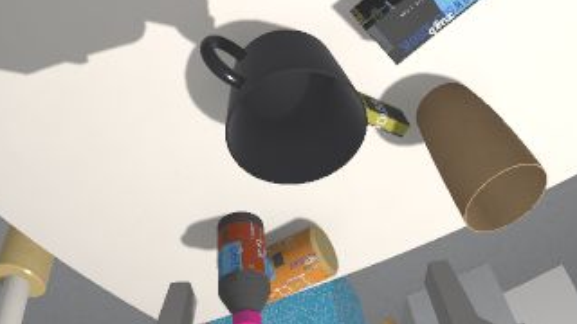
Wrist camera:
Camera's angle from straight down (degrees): 41
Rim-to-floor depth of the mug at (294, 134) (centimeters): 8
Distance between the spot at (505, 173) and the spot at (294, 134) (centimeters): 20
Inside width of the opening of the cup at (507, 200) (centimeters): 8
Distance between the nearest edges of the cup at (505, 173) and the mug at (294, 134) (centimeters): 8
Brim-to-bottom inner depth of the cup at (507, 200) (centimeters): 12
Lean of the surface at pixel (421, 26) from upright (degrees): 90
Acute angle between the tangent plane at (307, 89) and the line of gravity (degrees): 90
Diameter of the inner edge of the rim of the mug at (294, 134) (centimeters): 10
